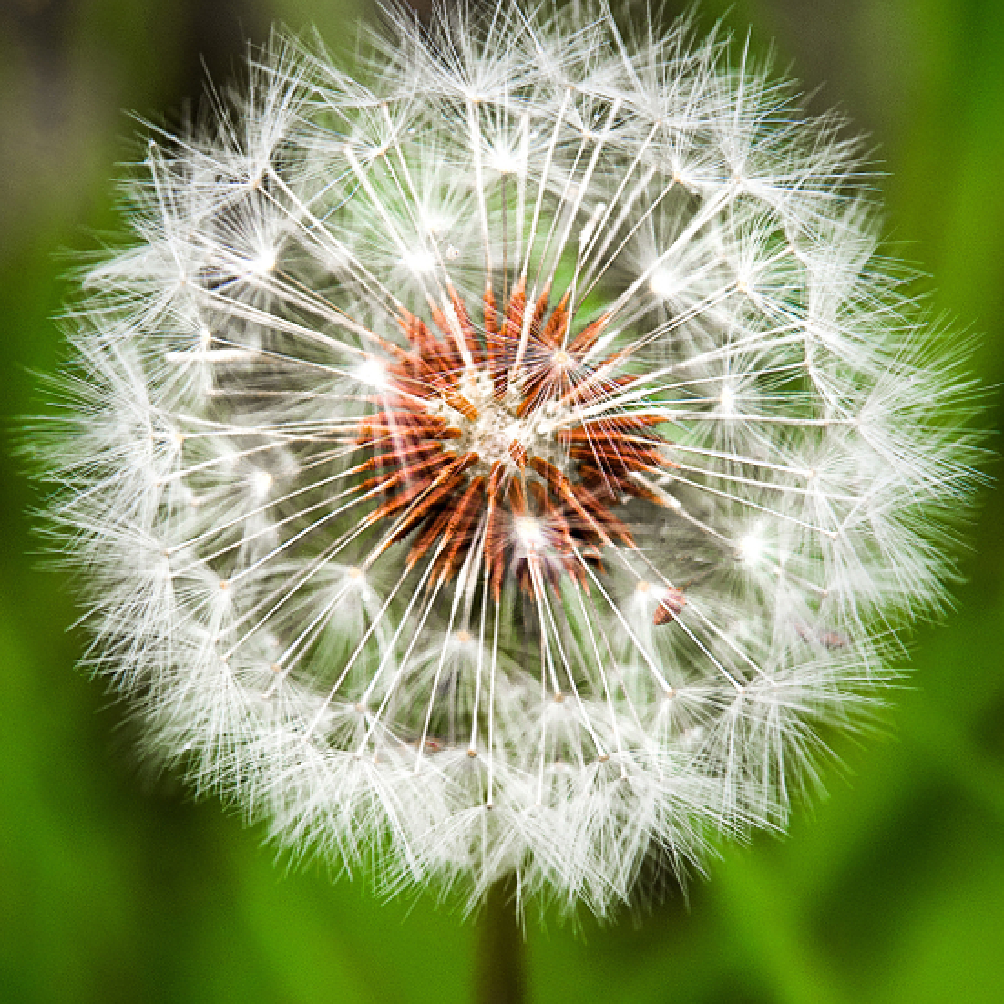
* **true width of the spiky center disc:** 14 millimetres
